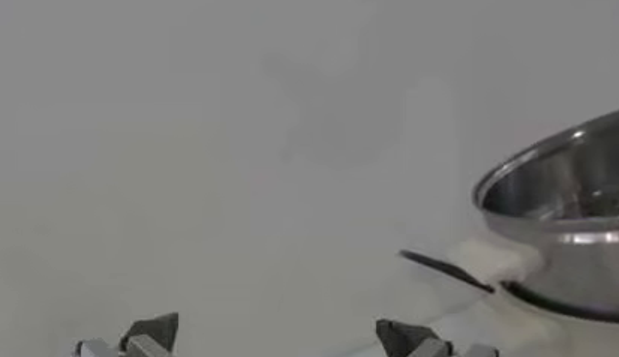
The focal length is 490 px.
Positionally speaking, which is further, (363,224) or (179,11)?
(363,224)

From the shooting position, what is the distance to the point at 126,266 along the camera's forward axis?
0.662 meters

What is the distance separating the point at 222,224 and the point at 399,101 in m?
0.288

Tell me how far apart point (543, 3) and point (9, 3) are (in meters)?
0.691

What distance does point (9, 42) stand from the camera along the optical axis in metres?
0.613

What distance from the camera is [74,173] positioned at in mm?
640

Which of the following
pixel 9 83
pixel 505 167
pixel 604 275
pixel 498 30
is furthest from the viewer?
pixel 498 30

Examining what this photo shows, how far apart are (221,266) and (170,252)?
0.073 meters

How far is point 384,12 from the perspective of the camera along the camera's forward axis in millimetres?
660

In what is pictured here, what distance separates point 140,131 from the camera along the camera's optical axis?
64.3 centimetres

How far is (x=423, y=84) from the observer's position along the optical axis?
2.223 feet

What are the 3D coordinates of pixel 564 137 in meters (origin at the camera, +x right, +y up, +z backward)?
(0.260, 0.041, -0.542)

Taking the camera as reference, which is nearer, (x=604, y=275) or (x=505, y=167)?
(x=604, y=275)

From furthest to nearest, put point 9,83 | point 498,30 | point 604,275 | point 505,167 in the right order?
point 498,30
point 9,83
point 505,167
point 604,275

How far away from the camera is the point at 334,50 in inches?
25.91

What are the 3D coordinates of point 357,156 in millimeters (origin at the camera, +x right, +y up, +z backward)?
(62, 28, -678)

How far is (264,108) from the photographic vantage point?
657mm

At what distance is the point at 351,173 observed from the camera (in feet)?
2.232

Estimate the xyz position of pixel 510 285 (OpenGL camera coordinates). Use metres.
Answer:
(0.166, -0.090, -0.426)

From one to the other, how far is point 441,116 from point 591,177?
8.06 inches

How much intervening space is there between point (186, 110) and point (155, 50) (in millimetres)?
87

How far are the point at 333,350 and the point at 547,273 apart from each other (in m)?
0.403

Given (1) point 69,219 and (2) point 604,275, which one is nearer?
(2) point 604,275
